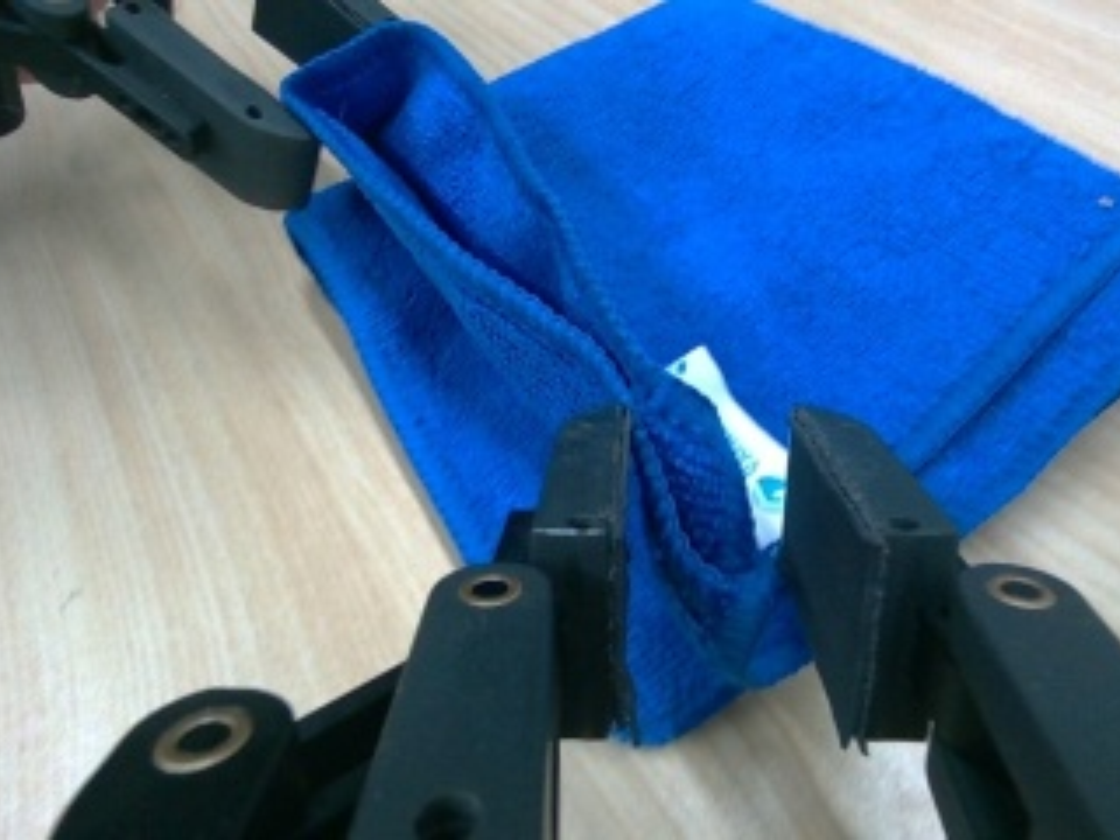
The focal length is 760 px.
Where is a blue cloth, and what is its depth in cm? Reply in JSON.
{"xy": [719, 183], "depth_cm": 17.2}
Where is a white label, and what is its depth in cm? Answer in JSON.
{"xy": [761, 453], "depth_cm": 12.4}
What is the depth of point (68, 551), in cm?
15.9
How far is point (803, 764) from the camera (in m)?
0.12
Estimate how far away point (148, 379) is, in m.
0.18
